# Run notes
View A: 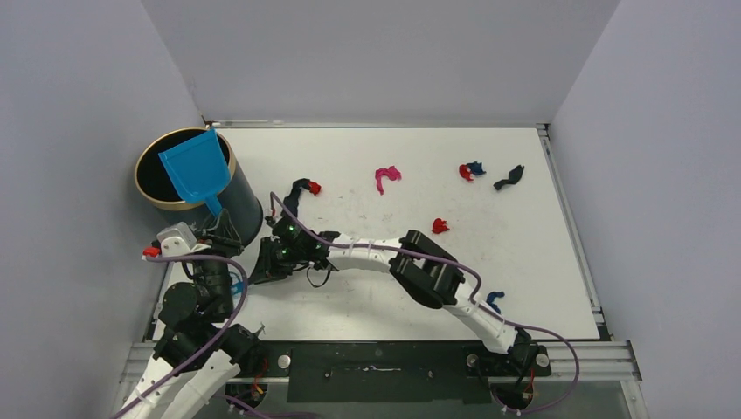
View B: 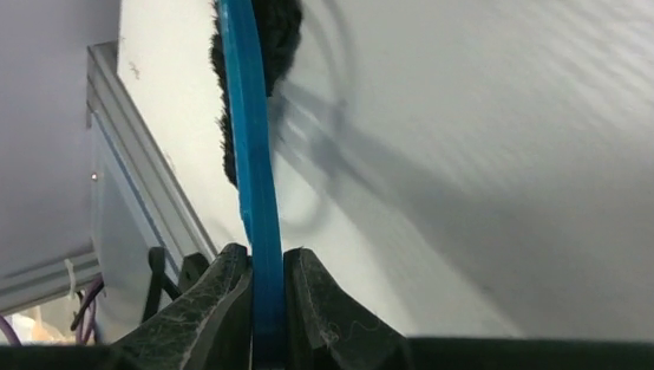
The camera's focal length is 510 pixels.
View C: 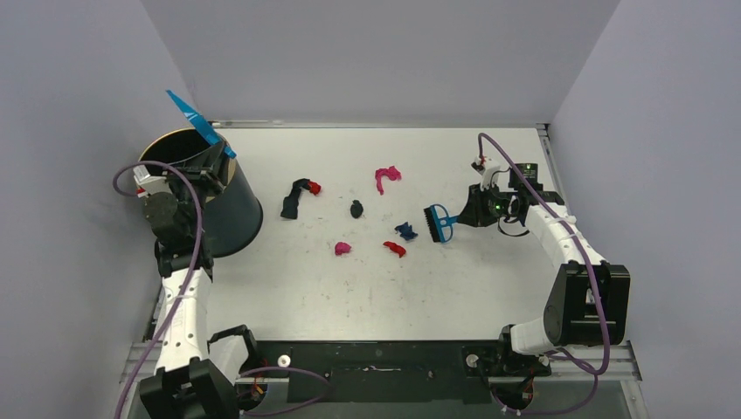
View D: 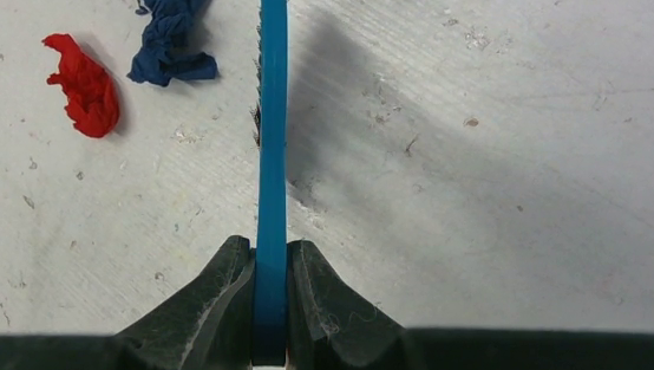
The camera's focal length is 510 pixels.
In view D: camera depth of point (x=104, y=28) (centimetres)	28.2
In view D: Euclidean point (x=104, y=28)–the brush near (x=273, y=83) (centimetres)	18.5
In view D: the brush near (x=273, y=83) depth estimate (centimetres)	14.7
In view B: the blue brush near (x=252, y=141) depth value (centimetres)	12.3
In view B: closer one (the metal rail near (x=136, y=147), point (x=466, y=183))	point (x=466, y=183)
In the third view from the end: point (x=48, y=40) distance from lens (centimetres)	35.9
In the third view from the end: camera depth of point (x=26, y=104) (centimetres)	38.9
